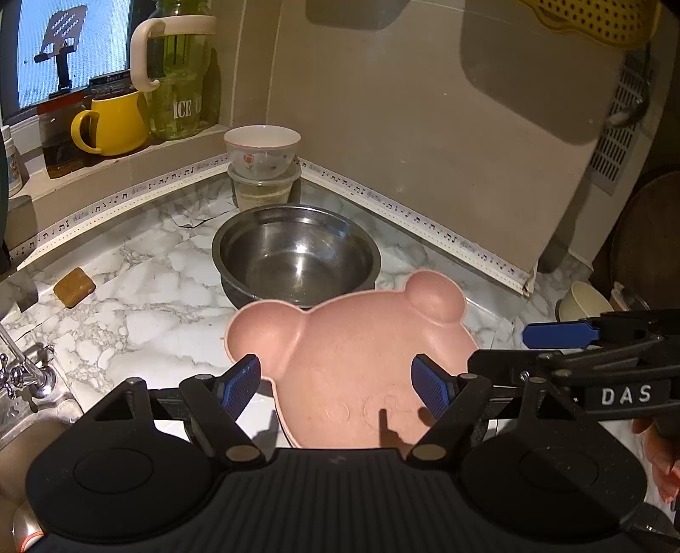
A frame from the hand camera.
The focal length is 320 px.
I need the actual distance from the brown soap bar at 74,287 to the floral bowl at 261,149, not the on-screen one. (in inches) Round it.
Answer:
Estimated: 12 in.
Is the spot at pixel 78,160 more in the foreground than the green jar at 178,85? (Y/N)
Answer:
Y
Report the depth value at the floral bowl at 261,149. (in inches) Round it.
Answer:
Maybe 15 in.
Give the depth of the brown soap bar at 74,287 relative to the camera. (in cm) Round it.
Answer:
30 cm, roughly.
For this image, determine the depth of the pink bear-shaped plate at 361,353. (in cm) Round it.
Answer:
About 30 cm.
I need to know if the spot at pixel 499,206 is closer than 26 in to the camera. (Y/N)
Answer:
Y
